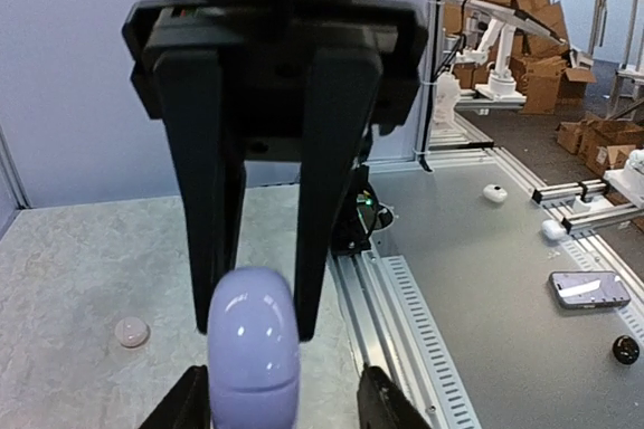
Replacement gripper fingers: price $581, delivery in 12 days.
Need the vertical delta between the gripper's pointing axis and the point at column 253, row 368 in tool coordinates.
0.025 meters up
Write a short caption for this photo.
Robot gripper above a lab workbench
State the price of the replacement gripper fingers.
$581
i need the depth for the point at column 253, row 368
0.070 meters
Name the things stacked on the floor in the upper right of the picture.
Cardboard boxes
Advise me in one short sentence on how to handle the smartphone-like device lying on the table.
Grip it gently by its long edges and avoid pressing on the glossy face.
